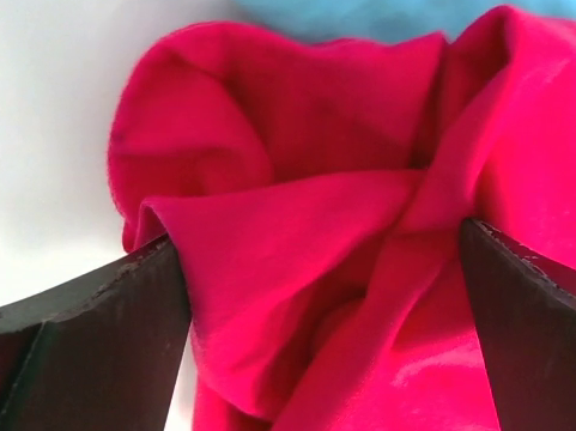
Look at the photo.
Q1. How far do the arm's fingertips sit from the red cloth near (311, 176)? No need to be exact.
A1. roughly 0.02 m

